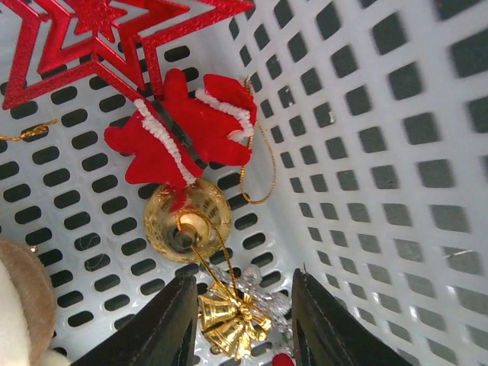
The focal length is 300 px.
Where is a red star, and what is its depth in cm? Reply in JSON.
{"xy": [131, 27], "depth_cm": 9.5}
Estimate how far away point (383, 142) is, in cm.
7.3
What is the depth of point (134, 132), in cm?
11.2
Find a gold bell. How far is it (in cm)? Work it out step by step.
Location: (200, 196)
Edges: (145, 230), (230, 214)
Size in the image = sqrt((230 - 145)^2 + (230 - 214)^2) = 86 px
Physical size ≈ 3.6 cm
Depth = focal length * physical size / size in the image = 300 * 3.6 / 86 = 12.6 cm
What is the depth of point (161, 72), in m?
0.121
